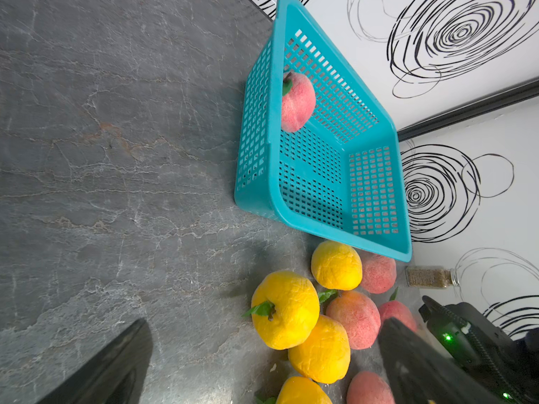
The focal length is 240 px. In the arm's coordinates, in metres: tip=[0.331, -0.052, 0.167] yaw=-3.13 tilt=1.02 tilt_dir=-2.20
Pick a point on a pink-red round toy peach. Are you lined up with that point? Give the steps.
Pink-red round toy peach: at (353, 310)
Going straight down, the gripper lands at: (134, 296)
Offset right in the picture ≈ 0.285 m
Offset up in the picture ≈ -0.036 m
Picture right, in the arm's axes = (cos(yaw), sin(yaw)) = (cos(-3.13), sin(-3.13)) = (-1.000, -0.012)
Picture up, in the arm's axes = (-sin(yaw), cos(yaw)) = (0.012, -1.000)
Move = offset right * picture right + offset up * picture up = 0.285 * (-1.000, -0.012) + (-0.036) * (0.012, -1.000) = (-0.285, 0.033) m
New position = tip + move = (0.331, -0.052) + (-0.285, 0.033) = (0.046, -0.019) m
Length of the move = sqrt((-0.285)^2 + 0.033^2) = 0.287 m
Lined up (within 0.02 m)? 0.287 >= 0.02, so no
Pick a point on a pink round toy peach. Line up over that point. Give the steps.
Pink round toy peach: at (298, 101)
Going straight down, the gripper lands at: (134, 296)
Offset right in the picture ≈ 0.157 m
Offset up in the picture ≈ 0.225 m
Picture right, in the arm's axes = (cos(yaw), sin(yaw)) = (cos(-3.13), sin(-3.13)) = (-1.000, -0.012)
Picture up, in the arm's axes = (-sin(yaw), cos(yaw)) = (0.012, -1.000)
Move = offset right * picture right + offset up * picture up = 0.157 * (-1.000, -0.012) + 0.225 * (0.012, -1.000) = (-0.154, -0.227) m
New position = tip + move = (0.331, -0.052) + (-0.154, -0.227) = (0.177, -0.279) m
Length of the move = sqrt((-0.154)^2 + (-0.227)^2) = 0.274 m
Lined up before moving (within 0.02 m)? 0.274 >= 0.02, so no
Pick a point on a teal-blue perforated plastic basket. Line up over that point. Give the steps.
Teal-blue perforated plastic basket: at (320, 178)
Going straight down, the gripper lands at: (134, 296)
Offset right in the picture ≈ 0.292 m
Offset up in the picture ≈ 0.169 m
Picture right, in the arm's axes = (cos(yaw), sin(yaw)) = (cos(-3.13), sin(-3.13)) = (-1.000, -0.012)
Picture up, in the arm's axes = (-sin(yaw), cos(yaw)) = (0.012, -1.000)
Move = offset right * picture right + offset up * picture up = 0.292 * (-1.000, -0.012) + 0.169 * (0.012, -1.000) = (-0.290, -0.173) m
New position = tip + move = (0.331, -0.052) + (-0.290, -0.173) = (0.041, -0.225) m
Length of the move = sqrt((-0.290)^2 + (-0.173)^2) = 0.338 m
Lined up before moving (within 0.02 m)? 0.338 >= 0.02, so no
